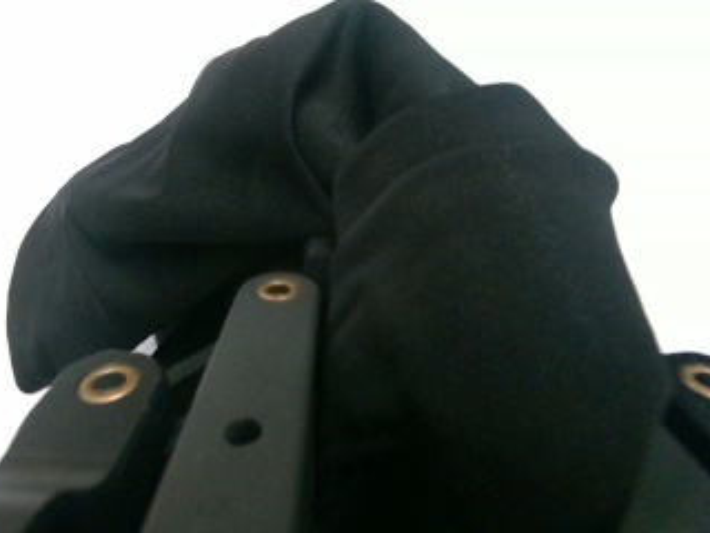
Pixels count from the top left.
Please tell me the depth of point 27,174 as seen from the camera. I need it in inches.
7.4 inches.
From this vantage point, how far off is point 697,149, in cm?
27.1 centimetres.
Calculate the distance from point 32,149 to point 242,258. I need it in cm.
14.0 centimetres.
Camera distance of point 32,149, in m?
0.193 metres.
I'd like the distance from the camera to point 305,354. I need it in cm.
7.1 centimetres.
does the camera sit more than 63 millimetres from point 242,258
Yes.
